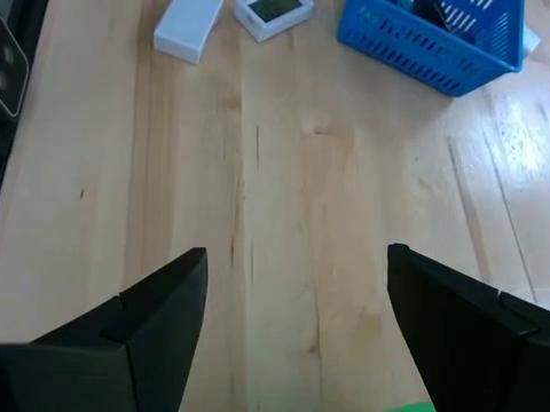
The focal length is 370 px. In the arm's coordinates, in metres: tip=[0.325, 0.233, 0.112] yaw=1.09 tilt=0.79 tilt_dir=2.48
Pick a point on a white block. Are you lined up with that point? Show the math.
White block: at (187, 23)
Where the gripper would land if lowered vertically: (249, 317)
Offset right in the picture ≈ -0.056 m
Offset up in the picture ≈ 0.202 m
Picture right, in the arm's axes = (cos(yaw), sin(yaw)) = (cos(1.09), sin(1.09)) = (0.462, 0.887)
Picture up, in the arm's axes = (-sin(yaw), cos(yaw)) = (-0.887, 0.462)
Move = offset right × picture right + offset up × picture up = -0.056 × (0.462, 0.887) + 0.202 × (-0.887, 0.462) = (-0.205, 0.044) m
Target = tip + move = (0.325, 0.233) + (-0.205, 0.044) = (0.120, 0.277) m
Length of the move = √((-0.205)² + 0.044²) = 0.210 m
Lined up (within 0.02 m)? 0.210 ≥ 0.02, so no
